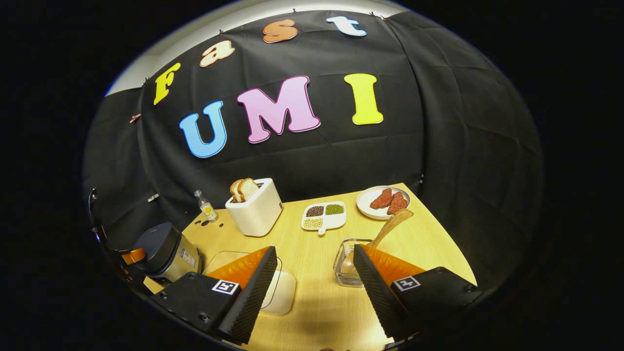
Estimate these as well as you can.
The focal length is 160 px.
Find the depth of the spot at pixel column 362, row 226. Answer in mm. 464 mm.
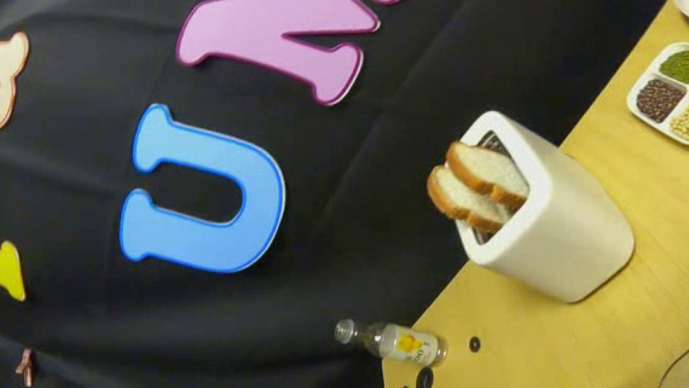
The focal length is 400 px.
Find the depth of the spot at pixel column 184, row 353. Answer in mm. 825 mm.
